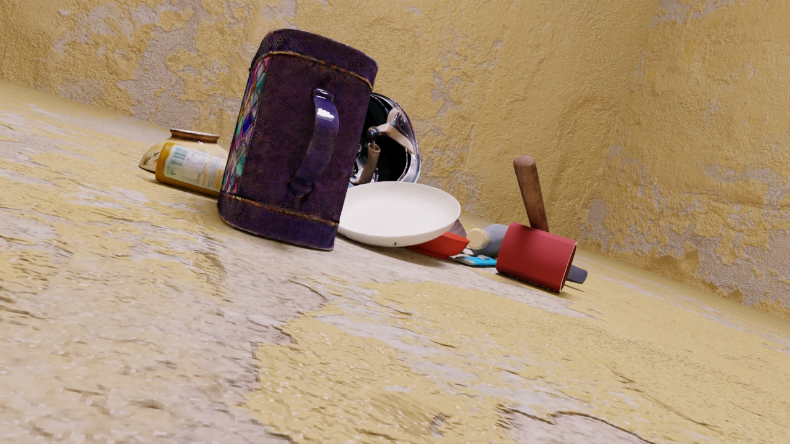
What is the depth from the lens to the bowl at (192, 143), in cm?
85.3
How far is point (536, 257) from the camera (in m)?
0.817
